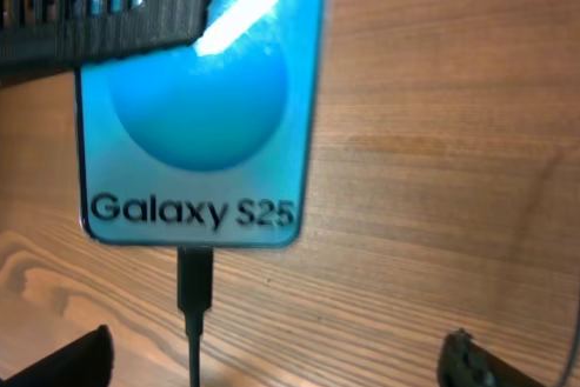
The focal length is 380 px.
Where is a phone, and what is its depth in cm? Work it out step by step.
Pixel: (194, 112)
Edges: (77, 123), (311, 123)
Span in pixels = 311 - 77 = 234 px
Actual span ~ 6.7 cm
Distance from the camera = focal length * actual span / span in pixels = 380 * 6.7 / 234 = 10.9 cm
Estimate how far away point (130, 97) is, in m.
0.106
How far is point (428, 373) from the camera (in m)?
0.301
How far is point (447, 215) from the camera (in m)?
0.307
